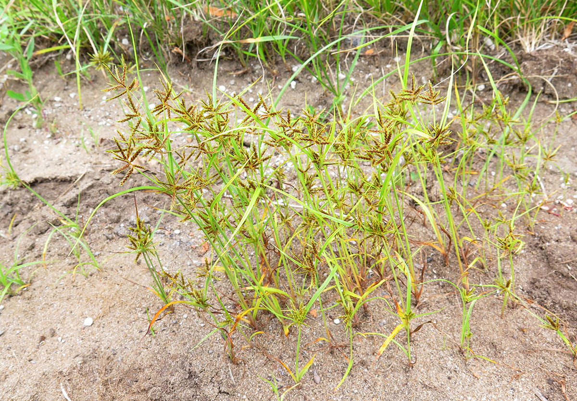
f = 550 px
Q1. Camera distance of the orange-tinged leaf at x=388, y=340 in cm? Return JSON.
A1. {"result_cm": 43.4}

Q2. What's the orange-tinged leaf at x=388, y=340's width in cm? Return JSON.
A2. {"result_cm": 0.4}

